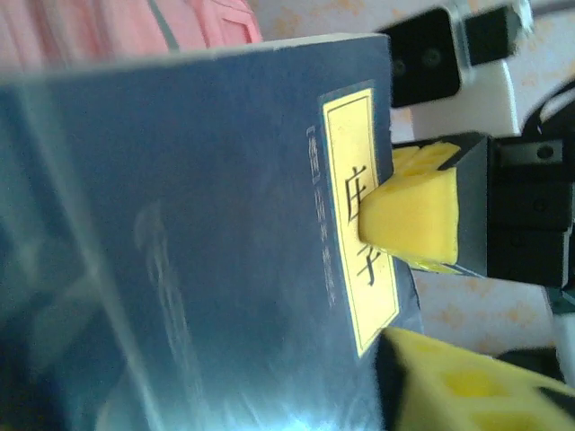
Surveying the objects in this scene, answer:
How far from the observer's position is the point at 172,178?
69 mm

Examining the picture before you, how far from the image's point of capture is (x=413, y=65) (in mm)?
172

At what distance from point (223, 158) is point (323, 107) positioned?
1.51 inches

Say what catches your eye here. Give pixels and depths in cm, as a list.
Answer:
- yellow label (349, 237): 11.8 cm

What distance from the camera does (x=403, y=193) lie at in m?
0.119

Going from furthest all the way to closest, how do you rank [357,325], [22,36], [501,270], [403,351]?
[22,36]
[501,270]
[357,325]
[403,351]

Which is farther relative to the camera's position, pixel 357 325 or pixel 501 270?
pixel 501 270

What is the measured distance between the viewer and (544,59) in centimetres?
53.9

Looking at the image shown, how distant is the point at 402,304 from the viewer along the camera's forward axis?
0.149 meters

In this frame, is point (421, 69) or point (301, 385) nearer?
point (301, 385)

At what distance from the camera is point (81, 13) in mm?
243

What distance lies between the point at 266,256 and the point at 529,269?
125 mm

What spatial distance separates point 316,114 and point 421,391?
0.235 ft

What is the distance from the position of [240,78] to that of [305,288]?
59mm

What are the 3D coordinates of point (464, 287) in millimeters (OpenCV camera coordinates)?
(345, 136, 669)

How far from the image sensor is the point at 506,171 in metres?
0.159

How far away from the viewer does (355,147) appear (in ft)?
0.372

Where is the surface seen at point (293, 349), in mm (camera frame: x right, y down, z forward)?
(3, 38, 100)
